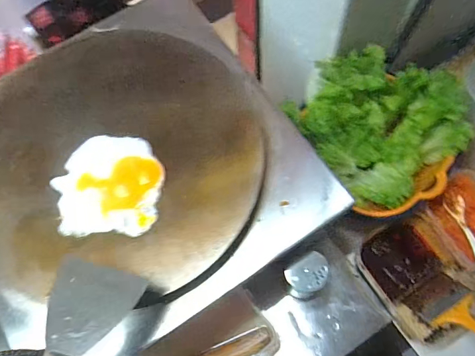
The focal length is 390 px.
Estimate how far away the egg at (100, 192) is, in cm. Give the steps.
Edge pixels: (50, 183), (164, 183)
Actual size ≈ 14.3 cm
Apparent size = 164 − 50 = 114 px
Distance = focal length × actual size / apparent size = 390 × 14.3 / 114 = 48.9 cm
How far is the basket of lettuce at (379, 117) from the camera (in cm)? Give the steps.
Edge pixels: (327, 58), (426, 188)
Actual size ≈ 26.8 cm
Apparent size = √((426 − 327)² + (188 − 58)²) = 163 px
Distance = focal length × actual size / apparent size = 390 × 26.8 / 163 = 64.1 cm
